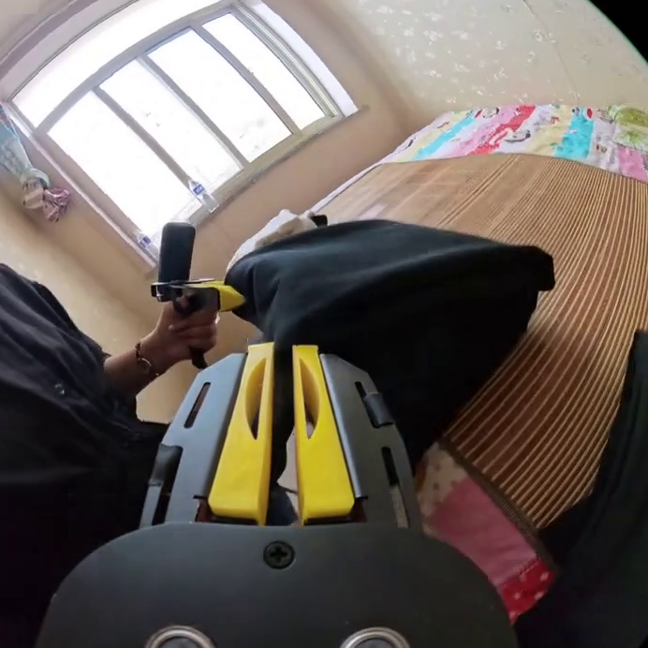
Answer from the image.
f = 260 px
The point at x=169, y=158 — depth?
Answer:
1489 millimetres
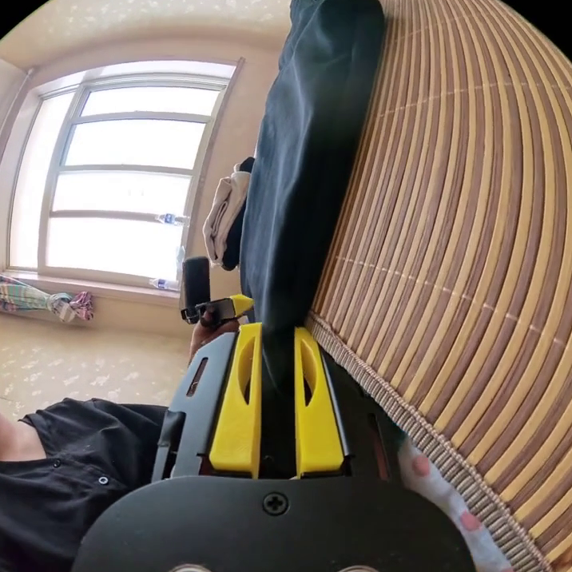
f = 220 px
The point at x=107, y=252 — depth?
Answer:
1618 millimetres
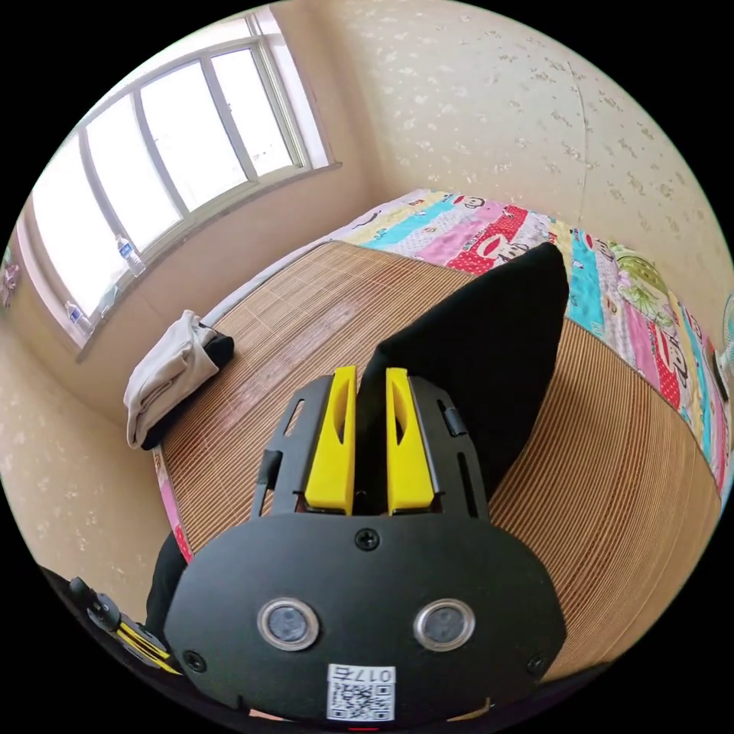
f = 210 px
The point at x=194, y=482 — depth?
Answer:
337 millimetres
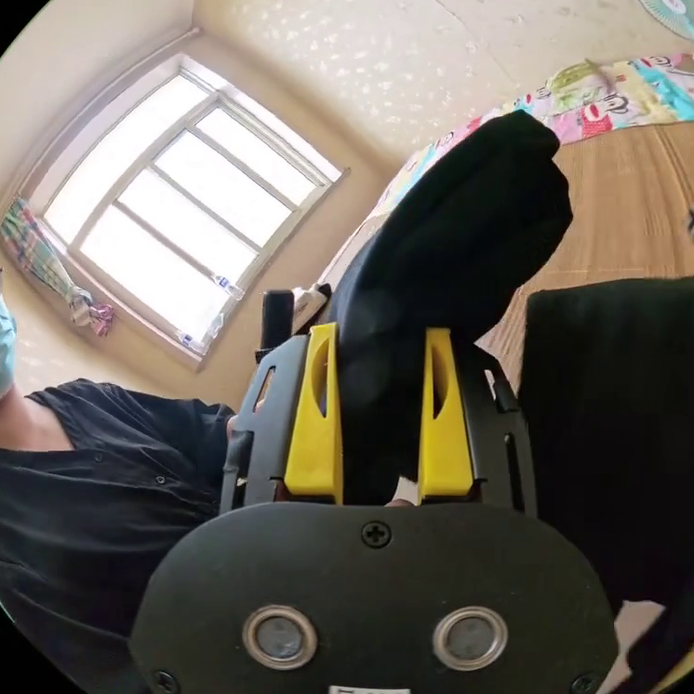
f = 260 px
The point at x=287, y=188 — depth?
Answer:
2132 millimetres
